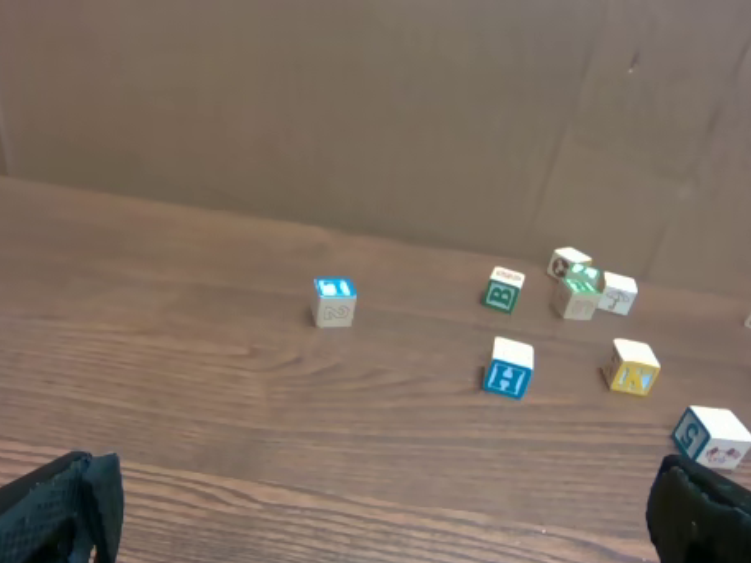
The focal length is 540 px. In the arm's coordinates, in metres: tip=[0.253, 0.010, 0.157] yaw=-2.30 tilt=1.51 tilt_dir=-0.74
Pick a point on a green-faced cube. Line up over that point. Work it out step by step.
Green-faced cube: at (506, 279)
Going straight down, the gripper lands: below the image
Offset right in the image: about 0.157 m
Offset up in the image: about 0.378 m
Image right, in the arm's axes = (cos(yaw), sin(yaw)) = (cos(-2.30), sin(-2.30)) = (-0.666, -0.746)
Image up, in the arm's axes = (-sin(yaw), cos(yaw)) = (0.746, -0.666)
Move = offset right * image right + offset up * image up = 0.157 * (-0.666, -0.746) + 0.378 * (0.746, -0.666) = (0.177, -0.369) m
Target = tip + move = (0.253, 0.010) + (0.177, -0.369) = (0.430, -0.359) m
Length of the move = sqrt(0.177^2 + (-0.369)^2) = 0.409 m
Lined up already (within 0.02 m)? 0.409 >= 0.02, so no
